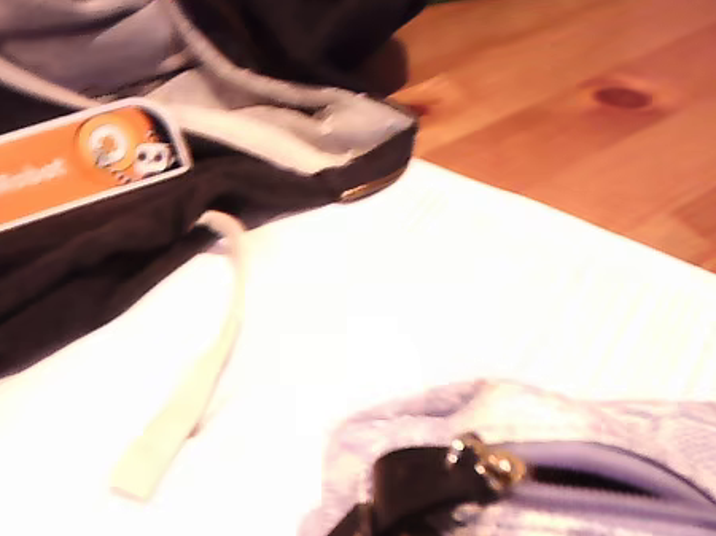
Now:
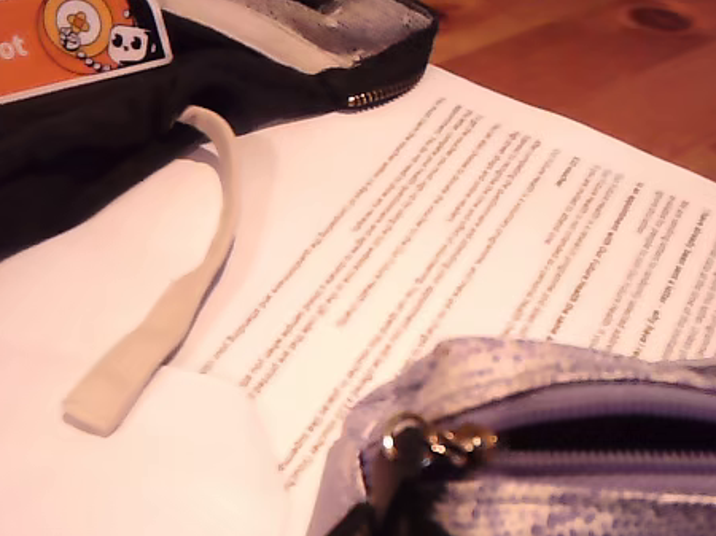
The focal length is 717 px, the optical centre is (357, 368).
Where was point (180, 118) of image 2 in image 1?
[198, 222]
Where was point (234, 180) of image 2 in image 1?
[245, 270]
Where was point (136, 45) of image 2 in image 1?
[158, 158]
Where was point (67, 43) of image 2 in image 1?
[99, 161]
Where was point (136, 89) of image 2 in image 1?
[160, 200]
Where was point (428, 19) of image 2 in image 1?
[410, 120]
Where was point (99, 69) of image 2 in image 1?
[127, 180]
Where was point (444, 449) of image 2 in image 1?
moved
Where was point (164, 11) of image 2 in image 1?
[181, 128]
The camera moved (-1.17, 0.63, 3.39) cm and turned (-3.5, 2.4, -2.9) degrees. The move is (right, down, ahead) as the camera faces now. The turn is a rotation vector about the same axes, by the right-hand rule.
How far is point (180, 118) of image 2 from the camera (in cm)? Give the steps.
Match in image 1: (198, 222)
Lens distortion: small
Without the rotation = (198, 222) rotated by (3.5, -2.4, 2.9) degrees = (172, 165)
Shift in y = 165 − 118 = 47 px
Pixels from centre = 165 − 368 = -203 px
Depth = (focal length × move down − pixels from centre × move ahead) / shift = (717 × 0.63 − (-203) × 3.39) / 47 = (451.71 − (-688.17)) / 47 = 1139.88 / 47 = 24.3 cm
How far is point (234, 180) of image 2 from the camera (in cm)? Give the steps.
Match in image 1: (245, 270)
Lens distortion: small
Without the rotation = (245, 270) rotated by (3.5, -2.4, 2.9) degrees = (219, 218)
Shift in y = 218 − 180 = 38 px
Pixels from centre = 218 − 368 = -150 px
Depth = (focal length × move down − pixels from centre × move ahead) / shift = (717 × 0.63 − (-150) × 3.39) / 38 = (451.71 − (-508.5)) / 38 = 960.21 / 38 = 25.3 cm
